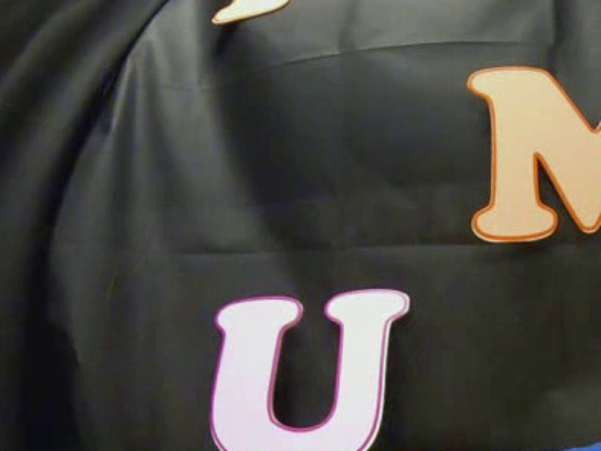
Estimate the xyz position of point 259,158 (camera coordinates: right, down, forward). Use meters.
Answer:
(-0.075, -0.125, 0.811)

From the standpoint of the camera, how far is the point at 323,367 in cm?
69.4

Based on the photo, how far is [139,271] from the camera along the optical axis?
0.749 meters

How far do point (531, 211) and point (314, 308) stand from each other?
355mm

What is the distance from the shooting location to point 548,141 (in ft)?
2.163

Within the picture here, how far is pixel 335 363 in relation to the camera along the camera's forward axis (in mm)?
690

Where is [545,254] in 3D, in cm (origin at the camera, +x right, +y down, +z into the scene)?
(33.8, 3.9, 62.0)

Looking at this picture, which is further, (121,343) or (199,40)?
(199,40)

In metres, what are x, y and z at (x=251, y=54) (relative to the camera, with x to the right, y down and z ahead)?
(-0.128, -0.366, 0.897)

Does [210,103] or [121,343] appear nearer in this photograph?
[121,343]

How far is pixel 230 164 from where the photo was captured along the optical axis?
0.820 metres

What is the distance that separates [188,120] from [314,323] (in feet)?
1.523

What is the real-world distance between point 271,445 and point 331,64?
2.227 feet

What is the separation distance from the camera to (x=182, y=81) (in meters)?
0.886

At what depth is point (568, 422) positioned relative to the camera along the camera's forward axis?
0.545 metres

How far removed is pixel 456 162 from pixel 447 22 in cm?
33.0

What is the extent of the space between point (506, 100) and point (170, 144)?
55.3 centimetres

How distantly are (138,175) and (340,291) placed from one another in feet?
1.347

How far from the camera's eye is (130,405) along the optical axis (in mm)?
667

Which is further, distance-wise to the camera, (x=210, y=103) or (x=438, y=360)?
(x=210, y=103)

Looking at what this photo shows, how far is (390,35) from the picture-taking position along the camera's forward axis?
2.692 ft
